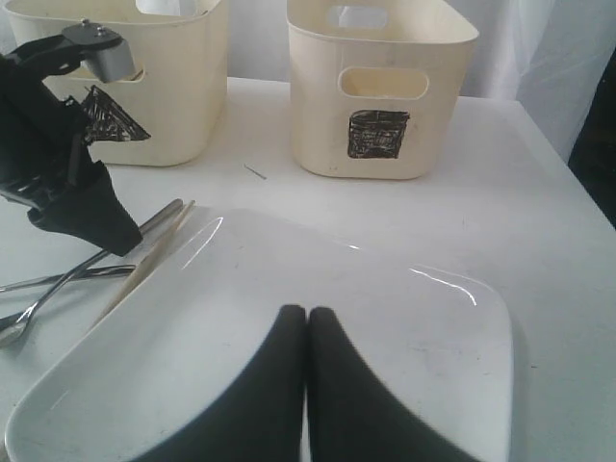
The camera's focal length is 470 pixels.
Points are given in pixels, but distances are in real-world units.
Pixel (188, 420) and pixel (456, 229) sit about 29.0 centimeters from each other.
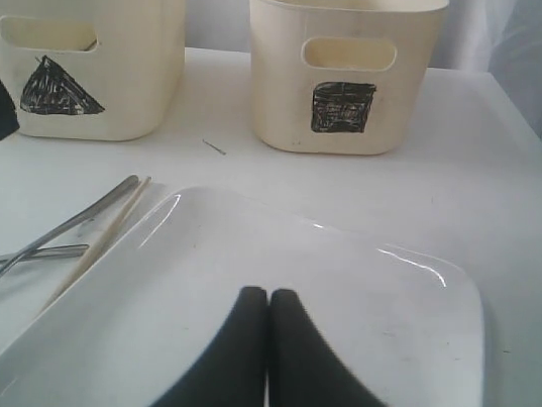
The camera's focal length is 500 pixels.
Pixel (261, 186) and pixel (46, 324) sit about 22.2 centimeters from each other.
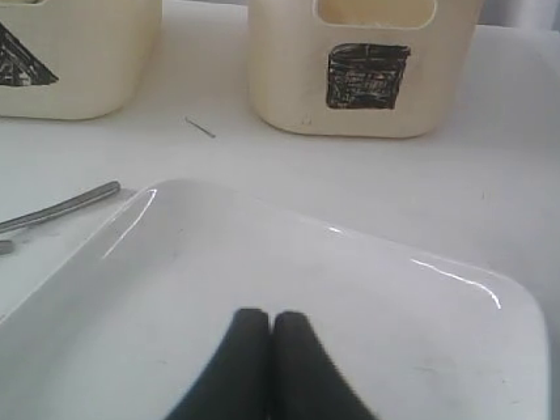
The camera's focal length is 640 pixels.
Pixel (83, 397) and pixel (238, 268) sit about 11.2 centimeters from each other.
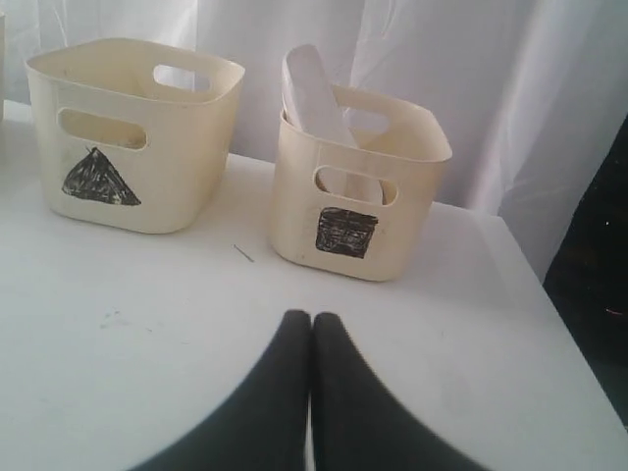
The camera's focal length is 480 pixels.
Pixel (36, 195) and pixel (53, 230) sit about 8.0 centimeters from each other.
